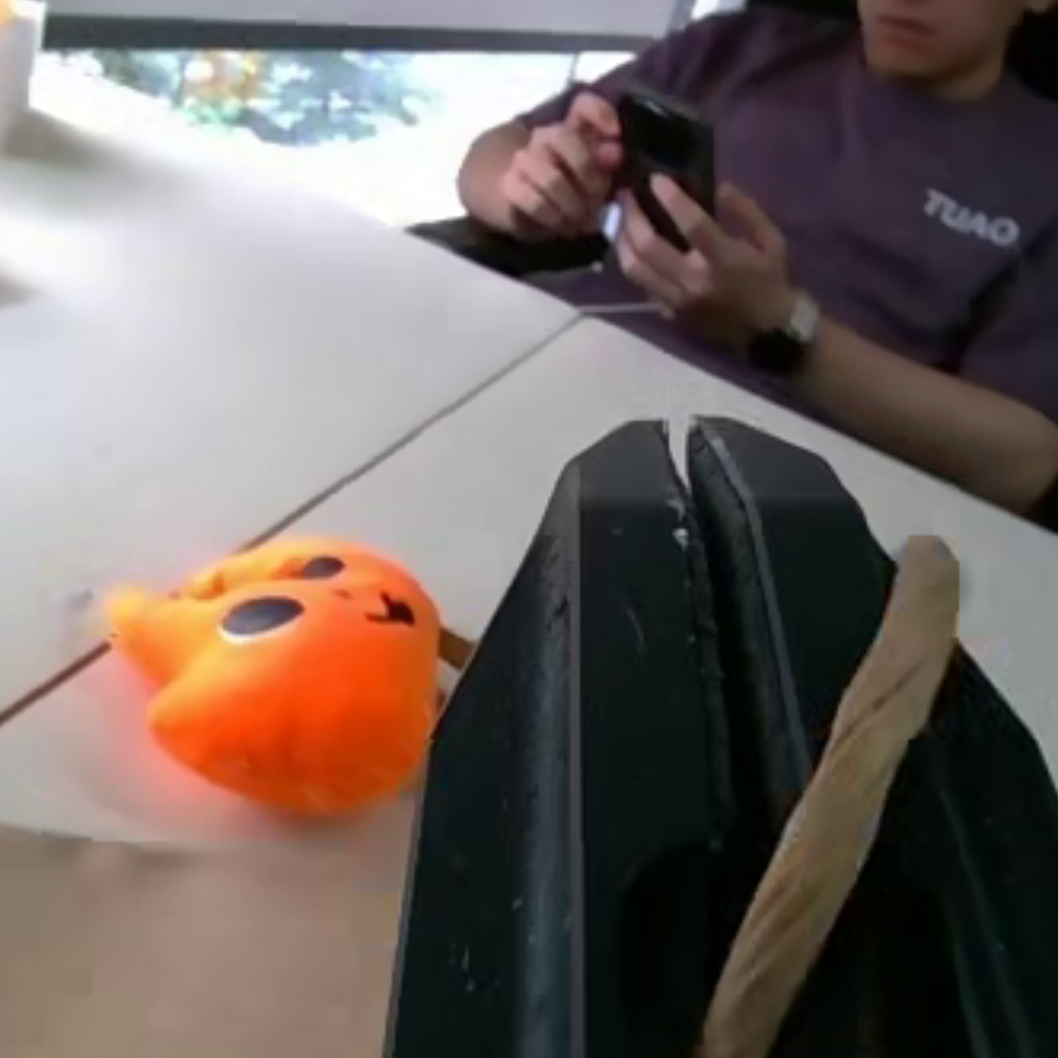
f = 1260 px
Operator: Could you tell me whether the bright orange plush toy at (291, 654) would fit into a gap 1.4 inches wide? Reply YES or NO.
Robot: NO
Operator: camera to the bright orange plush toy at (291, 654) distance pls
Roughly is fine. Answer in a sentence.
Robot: The z-distance from the camera to the bright orange plush toy at (291, 654) is 0.29 metres.
